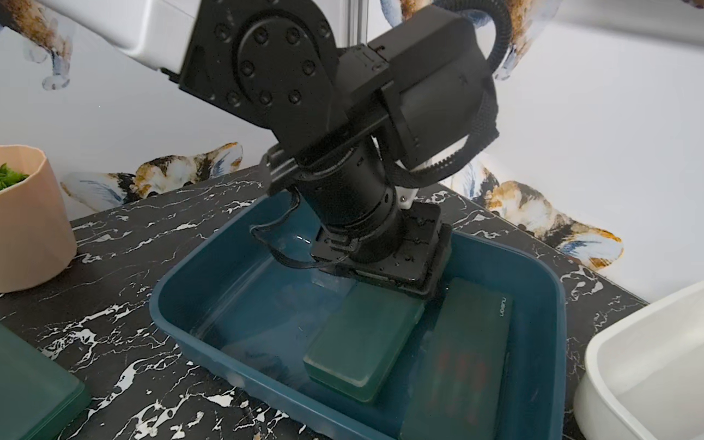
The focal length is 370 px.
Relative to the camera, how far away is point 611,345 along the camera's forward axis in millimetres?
307

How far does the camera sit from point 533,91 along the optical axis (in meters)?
0.533

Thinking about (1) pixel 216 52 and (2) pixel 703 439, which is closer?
(1) pixel 216 52

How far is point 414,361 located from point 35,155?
497 mm

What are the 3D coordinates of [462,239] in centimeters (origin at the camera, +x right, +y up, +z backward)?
(12.3, -2.2, -41.4)

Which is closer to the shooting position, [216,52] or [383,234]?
[216,52]

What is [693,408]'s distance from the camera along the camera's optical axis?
11.83 inches

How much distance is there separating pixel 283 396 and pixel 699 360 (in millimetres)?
385

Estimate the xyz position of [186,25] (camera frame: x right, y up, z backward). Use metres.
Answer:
(-0.062, 0.067, -0.144)

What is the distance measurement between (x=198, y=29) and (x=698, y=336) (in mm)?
483

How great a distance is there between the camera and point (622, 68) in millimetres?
446

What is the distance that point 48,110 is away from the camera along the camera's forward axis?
1.699 ft

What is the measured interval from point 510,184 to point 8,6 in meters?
0.702

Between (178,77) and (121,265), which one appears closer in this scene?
(178,77)

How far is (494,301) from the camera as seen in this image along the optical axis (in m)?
0.383

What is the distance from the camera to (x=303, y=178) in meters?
0.205

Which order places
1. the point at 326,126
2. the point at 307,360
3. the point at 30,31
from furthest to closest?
the point at 30,31 > the point at 307,360 > the point at 326,126

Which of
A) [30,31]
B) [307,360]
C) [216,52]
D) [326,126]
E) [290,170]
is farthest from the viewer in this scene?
[30,31]

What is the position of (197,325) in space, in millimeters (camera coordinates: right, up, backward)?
(-163, -105, -373)

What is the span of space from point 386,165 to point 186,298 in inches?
9.91

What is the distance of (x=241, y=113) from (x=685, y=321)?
43.3 centimetres

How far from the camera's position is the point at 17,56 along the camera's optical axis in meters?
0.478

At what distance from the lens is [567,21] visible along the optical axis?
480 mm
